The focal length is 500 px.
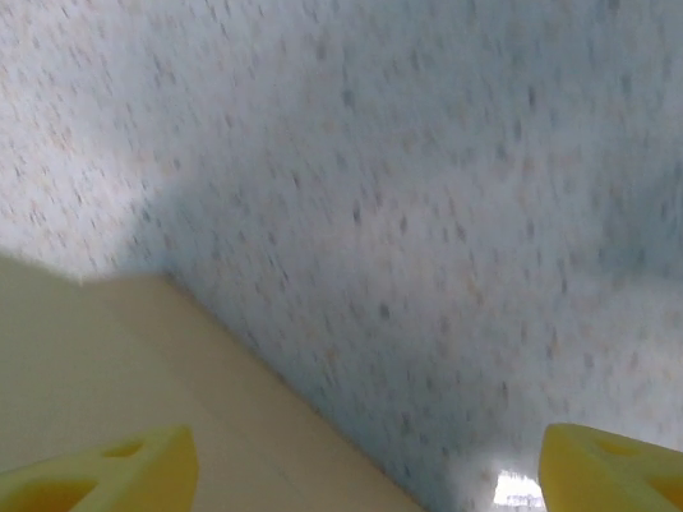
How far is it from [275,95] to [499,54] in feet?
0.245

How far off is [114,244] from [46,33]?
0.100m

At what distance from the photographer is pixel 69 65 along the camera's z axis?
22.1 centimetres

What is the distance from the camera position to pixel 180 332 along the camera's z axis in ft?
0.623

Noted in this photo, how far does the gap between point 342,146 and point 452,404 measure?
3.41 inches

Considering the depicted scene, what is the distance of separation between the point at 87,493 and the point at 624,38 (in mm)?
142

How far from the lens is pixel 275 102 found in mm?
169

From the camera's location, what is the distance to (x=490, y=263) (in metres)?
0.139

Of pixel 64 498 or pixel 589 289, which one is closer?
pixel 64 498

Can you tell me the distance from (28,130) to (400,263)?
0.654ft

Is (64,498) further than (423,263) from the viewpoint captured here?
No

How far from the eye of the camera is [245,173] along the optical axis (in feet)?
0.588

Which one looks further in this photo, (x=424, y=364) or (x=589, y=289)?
(x=424, y=364)

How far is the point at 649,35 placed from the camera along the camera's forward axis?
0.376ft

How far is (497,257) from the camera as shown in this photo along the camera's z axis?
0.453 ft

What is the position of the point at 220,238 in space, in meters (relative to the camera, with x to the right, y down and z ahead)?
(-0.045, -0.007, 0.189)

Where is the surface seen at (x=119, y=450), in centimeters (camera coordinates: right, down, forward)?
(-3.6, 3.1, 8.1)

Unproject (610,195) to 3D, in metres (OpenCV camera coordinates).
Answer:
(0.067, -0.015, 0.122)

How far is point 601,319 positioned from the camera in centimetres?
12.6

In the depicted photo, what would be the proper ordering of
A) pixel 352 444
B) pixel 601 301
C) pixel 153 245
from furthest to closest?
pixel 153 245 > pixel 352 444 > pixel 601 301

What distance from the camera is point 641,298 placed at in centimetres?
12.1

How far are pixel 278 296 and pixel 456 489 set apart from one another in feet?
0.282

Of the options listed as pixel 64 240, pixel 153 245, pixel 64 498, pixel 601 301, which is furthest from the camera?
pixel 64 240
